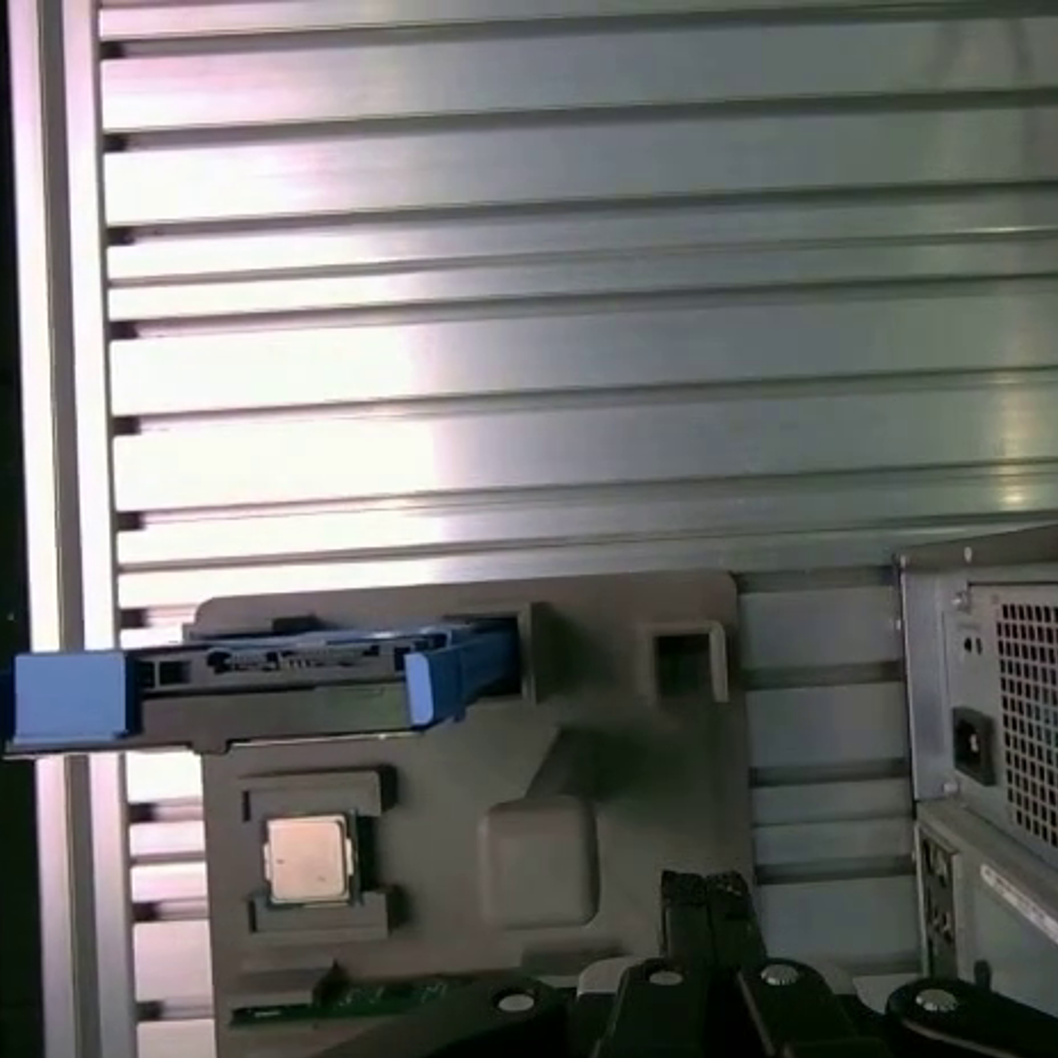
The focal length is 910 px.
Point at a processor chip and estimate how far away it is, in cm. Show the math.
Position in the image: (311, 849)
Edges: (264, 863), (351, 857)
Apparent span = √((351 − 264)² + (863 − 857)²) = 87 px
Physical span ≈ 3.3 cm
Distance from the camera = focal length × physical span / apparent span = 910 × 3.3 / 87 = 34.5 cm
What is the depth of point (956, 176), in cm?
37.6
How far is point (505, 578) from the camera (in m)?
0.37
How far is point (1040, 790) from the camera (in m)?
0.28
